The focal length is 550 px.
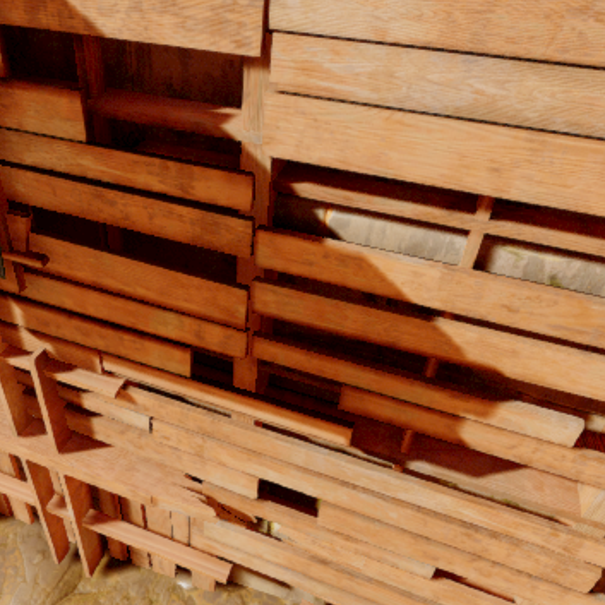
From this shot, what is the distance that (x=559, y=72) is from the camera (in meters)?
1.62

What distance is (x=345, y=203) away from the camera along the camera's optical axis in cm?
210

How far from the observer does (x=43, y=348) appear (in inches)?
119

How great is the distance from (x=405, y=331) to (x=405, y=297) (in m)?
0.17

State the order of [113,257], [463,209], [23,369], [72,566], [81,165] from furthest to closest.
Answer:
1. [72,566]
2. [23,369]
3. [113,257]
4. [81,165]
5. [463,209]

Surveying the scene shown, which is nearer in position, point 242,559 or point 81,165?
point 81,165

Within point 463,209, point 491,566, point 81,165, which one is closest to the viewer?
point 463,209

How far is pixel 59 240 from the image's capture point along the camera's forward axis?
2509mm

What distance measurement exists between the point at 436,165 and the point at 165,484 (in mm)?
2559

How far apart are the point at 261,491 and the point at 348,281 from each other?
1.96 meters

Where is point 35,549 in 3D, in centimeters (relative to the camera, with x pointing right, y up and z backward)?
(-233, -214, -458)

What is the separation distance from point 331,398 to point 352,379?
0.57m

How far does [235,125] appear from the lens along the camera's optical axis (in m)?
2.02

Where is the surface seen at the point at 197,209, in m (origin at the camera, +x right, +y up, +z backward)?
(-0.44, 0.38, -2.20)

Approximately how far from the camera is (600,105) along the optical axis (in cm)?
164

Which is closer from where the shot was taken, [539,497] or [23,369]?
[539,497]

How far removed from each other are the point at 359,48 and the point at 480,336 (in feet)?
3.77

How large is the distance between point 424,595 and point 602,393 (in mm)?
1815

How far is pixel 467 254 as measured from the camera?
211 cm

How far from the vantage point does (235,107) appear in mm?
2222

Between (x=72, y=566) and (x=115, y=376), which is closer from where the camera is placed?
(x=115, y=376)

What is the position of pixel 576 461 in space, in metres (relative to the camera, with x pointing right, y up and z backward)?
(1.11, -0.65, -2.43)

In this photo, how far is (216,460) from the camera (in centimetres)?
315
